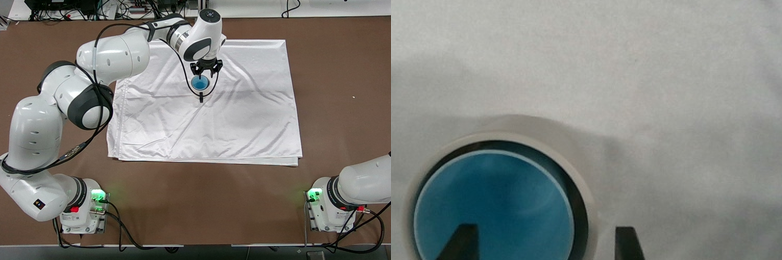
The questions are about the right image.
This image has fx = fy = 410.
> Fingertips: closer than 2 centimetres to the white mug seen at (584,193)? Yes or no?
No
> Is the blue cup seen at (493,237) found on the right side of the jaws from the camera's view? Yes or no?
No
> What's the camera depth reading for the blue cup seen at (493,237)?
19.5 centimetres
